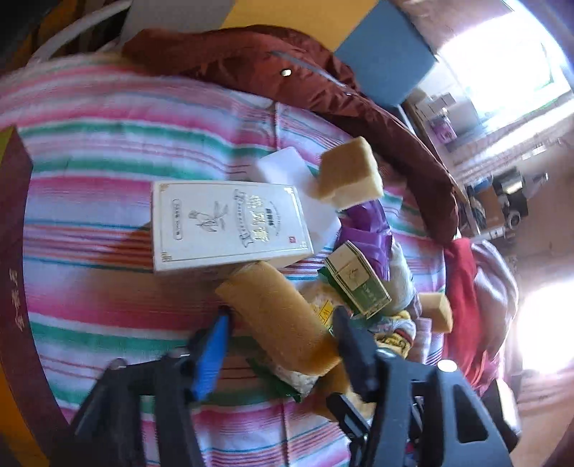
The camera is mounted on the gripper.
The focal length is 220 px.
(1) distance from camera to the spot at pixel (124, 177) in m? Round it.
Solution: 0.14
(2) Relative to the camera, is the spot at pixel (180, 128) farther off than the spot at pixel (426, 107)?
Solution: no
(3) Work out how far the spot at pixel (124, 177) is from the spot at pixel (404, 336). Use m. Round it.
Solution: 0.30
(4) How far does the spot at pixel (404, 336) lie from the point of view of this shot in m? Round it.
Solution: 0.19
